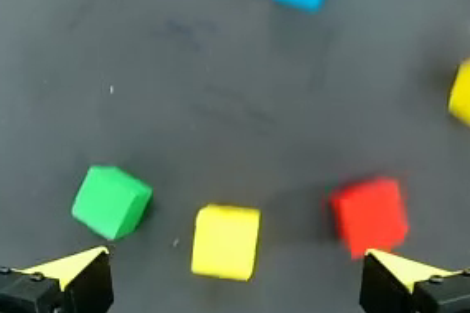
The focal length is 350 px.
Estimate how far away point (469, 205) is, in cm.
17.8
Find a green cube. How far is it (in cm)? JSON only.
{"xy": [111, 201], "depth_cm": 17.2}
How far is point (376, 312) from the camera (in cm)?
8.6
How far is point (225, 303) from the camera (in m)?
0.186
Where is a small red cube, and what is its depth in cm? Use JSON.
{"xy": [371, 214], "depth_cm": 15.8}
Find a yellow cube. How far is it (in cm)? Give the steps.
Location: (225, 228)
Endpoints: (195, 237), (255, 245)
Apparent size = √((255 − 195)² + (245 − 237)²) = 61 px
Real size ≈ 3.0 cm
Depth = focal length × real size ÷ apparent size = 350 × 3.0 ÷ 61 = 17.2 cm
